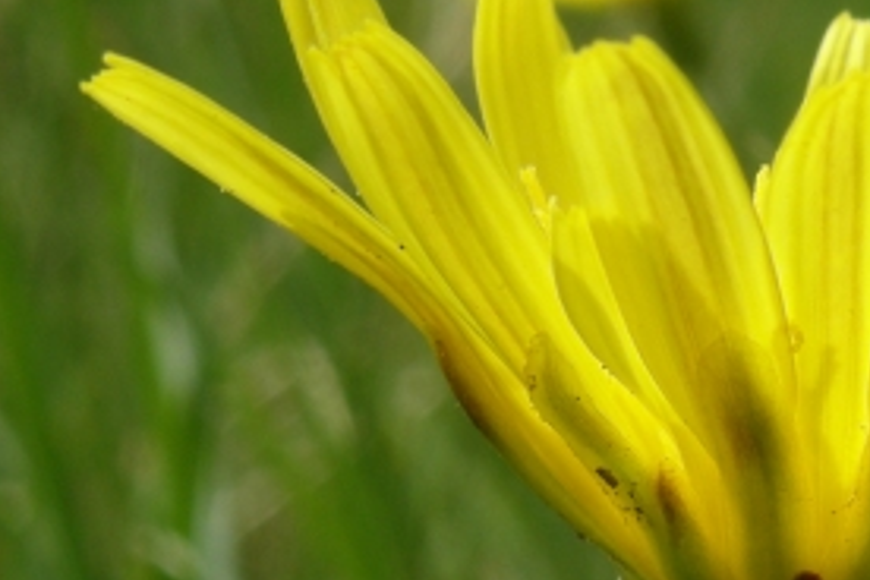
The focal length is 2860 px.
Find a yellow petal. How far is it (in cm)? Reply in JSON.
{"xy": [843, 234], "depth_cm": 7.7}
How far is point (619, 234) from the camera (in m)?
0.07
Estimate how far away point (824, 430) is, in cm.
7.9
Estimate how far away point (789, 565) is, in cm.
8.0
